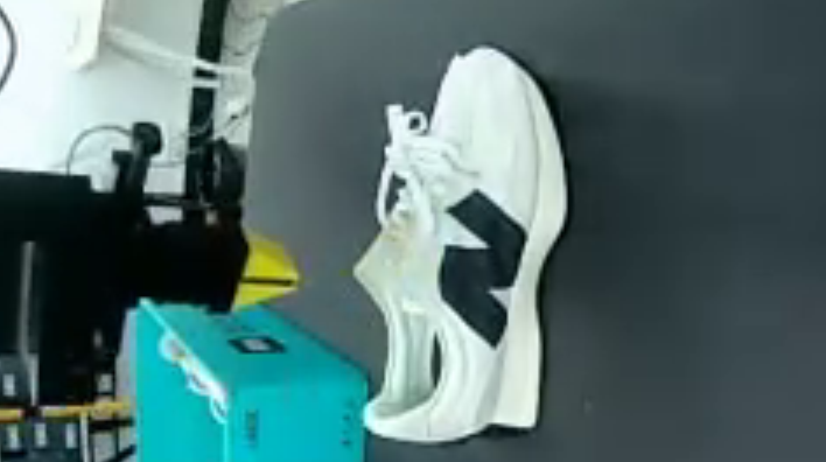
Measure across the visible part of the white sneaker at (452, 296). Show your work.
Physical size ≈ 28.4 cm
Endpoints: (432, 441), (488, 49)
Size in the image = √((488 − 432)² + (441 − 49)²) = 396 px
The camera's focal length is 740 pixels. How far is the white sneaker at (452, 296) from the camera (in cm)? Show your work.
Depth = focal length × physical size / size in the image = 740 × 28.4 / 396 = 53.1 cm
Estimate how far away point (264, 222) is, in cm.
95.1
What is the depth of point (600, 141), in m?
0.491
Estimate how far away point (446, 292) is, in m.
0.491
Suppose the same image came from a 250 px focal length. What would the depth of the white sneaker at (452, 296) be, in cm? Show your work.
Depth = focal length × physical size / size in the image = 250 × 28.4 / 396 = 17.9 cm
